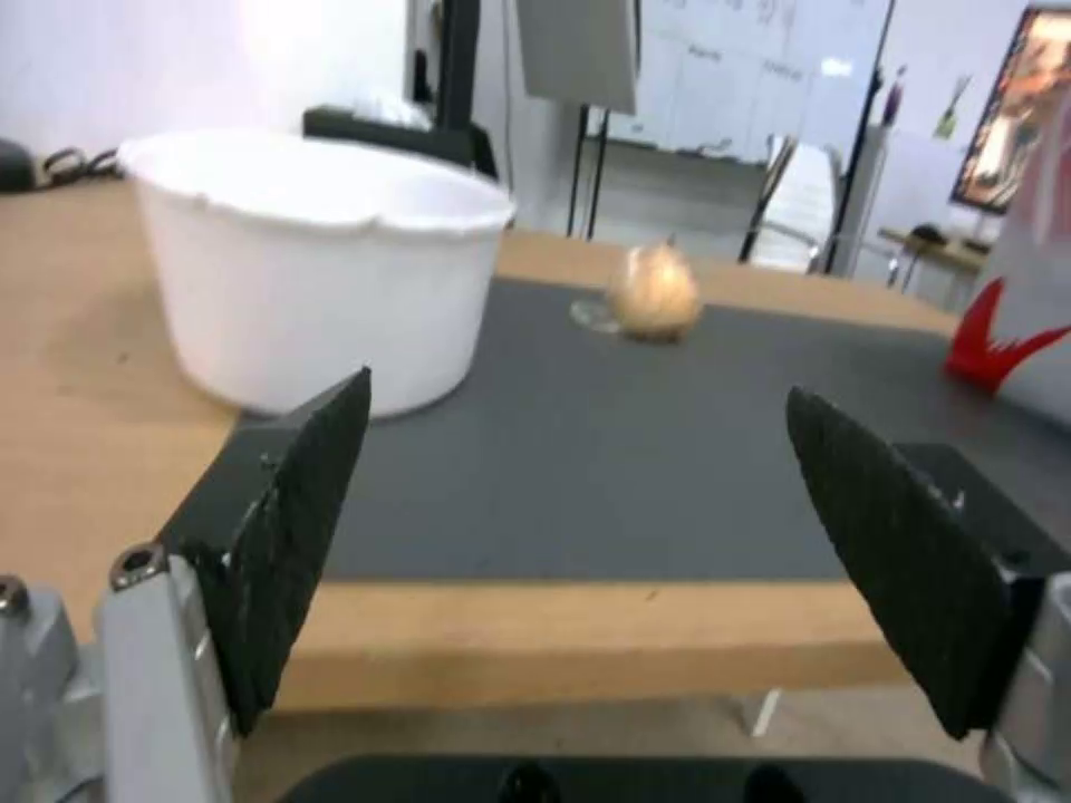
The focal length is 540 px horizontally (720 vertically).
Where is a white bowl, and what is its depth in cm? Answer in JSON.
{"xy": [318, 260], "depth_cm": 25.5}
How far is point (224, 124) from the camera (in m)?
0.699
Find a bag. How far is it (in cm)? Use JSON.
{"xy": [1013, 338], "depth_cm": 50.2}
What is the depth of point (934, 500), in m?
0.083
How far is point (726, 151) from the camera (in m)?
2.871
